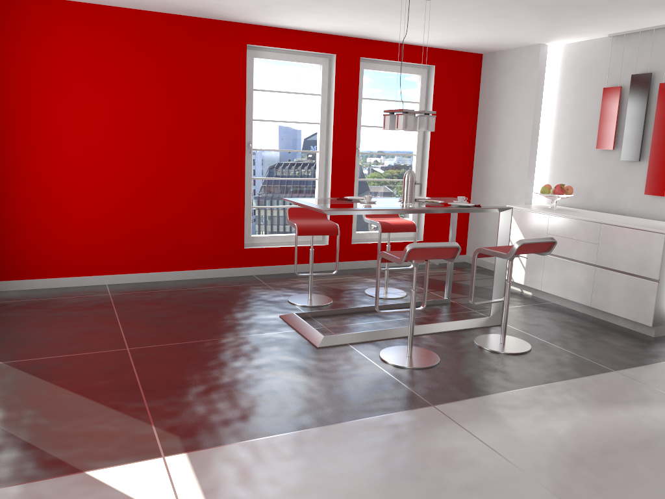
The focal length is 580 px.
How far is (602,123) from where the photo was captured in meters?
5.73

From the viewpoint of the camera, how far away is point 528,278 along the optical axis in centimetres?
588

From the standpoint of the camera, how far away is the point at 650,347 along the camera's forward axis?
14.6ft

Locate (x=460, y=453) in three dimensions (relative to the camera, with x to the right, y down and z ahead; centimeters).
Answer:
(62, 99, 280)

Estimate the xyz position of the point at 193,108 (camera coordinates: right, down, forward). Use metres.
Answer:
(-1.38, -1.40, 5.72)

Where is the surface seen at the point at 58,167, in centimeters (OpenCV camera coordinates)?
(-252, -76, 530)

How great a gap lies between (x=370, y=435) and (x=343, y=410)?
0.30 meters

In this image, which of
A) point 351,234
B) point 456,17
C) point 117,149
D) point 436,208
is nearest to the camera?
point 436,208

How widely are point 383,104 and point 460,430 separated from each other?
4565 mm

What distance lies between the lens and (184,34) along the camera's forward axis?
555 cm

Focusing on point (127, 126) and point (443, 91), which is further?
point (443, 91)

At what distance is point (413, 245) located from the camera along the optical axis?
3606 mm

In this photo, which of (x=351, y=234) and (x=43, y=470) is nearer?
(x=43, y=470)

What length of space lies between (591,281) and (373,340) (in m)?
2.23

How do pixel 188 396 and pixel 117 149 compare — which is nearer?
pixel 188 396

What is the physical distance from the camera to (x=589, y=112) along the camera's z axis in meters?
5.94

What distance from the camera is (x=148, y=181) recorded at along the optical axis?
5660 mm

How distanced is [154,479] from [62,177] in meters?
3.73

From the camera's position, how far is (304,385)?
3.50m

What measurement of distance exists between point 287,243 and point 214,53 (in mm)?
2161

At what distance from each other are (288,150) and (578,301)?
334cm

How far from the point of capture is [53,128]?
523 cm

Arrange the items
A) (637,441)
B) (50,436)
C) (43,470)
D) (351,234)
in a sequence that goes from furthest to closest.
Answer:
(351,234) → (637,441) → (50,436) → (43,470)
